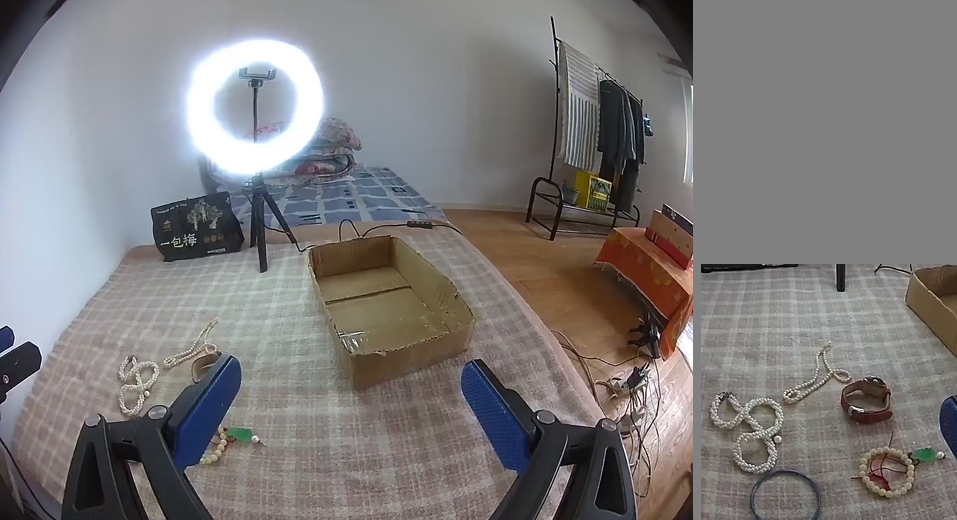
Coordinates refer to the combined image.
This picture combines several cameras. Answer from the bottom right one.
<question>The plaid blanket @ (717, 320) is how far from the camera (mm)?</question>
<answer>448 millimetres.</answer>
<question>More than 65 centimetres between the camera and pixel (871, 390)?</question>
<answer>No.</answer>
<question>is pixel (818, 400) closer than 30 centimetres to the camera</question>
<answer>No.</answer>
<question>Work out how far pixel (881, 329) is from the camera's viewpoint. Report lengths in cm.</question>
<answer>46 centimetres.</answer>
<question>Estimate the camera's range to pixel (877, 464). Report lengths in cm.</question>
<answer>32 centimetres.</answer>
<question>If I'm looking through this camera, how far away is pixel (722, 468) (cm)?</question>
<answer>30 centimetres.</answer>
